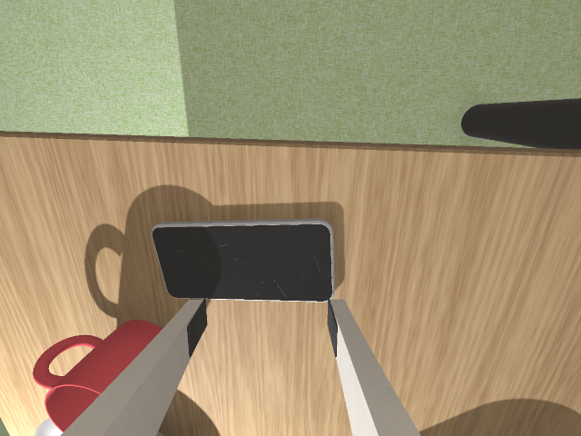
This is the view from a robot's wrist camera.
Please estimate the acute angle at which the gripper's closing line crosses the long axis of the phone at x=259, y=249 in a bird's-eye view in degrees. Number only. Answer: 5
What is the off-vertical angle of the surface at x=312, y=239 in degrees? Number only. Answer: 90
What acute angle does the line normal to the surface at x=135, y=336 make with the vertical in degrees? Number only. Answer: 86
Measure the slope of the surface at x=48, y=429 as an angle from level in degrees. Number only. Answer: 41
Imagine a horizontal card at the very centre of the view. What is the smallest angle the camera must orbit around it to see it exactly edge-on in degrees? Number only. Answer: 68
